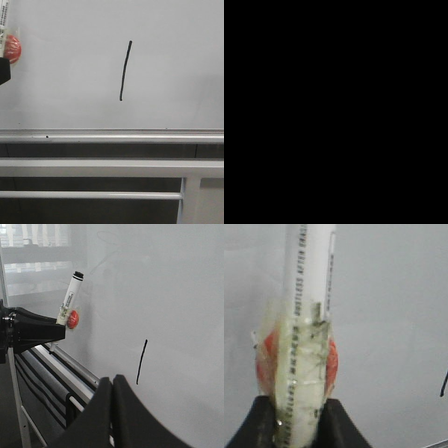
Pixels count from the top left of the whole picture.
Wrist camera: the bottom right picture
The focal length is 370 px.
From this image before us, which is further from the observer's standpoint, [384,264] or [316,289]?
[384,264]

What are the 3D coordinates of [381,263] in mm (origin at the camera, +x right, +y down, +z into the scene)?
(21, -34, 174)

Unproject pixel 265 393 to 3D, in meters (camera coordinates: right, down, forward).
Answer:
(-0.025, 0.021, 0.130)

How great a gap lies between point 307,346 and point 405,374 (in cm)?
11.1

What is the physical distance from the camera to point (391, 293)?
0.605ft

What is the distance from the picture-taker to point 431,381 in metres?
0.227

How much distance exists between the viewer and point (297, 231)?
0.112m

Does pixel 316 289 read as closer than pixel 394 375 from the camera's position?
Yes

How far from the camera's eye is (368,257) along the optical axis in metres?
0.169

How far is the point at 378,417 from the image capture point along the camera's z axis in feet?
0.724

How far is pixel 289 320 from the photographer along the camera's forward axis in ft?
0.379

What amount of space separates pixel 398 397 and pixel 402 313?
0.055m

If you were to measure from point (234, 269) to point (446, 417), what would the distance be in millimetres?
175

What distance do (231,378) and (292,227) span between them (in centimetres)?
8.1

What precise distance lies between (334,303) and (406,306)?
4.2cm

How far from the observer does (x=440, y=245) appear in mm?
185

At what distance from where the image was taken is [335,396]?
7.79 inches

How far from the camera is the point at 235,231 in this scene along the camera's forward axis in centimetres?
13.7

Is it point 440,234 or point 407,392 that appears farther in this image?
point 407,392

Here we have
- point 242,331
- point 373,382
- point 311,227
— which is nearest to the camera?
point 311,227

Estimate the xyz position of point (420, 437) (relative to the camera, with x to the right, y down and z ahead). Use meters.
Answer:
(0.053, 0.065, 0.249)

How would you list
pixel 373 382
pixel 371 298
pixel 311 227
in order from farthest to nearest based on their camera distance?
1. pixel 373 382
2. pixel 371 298
3. pixel 311 227

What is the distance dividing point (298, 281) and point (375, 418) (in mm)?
129
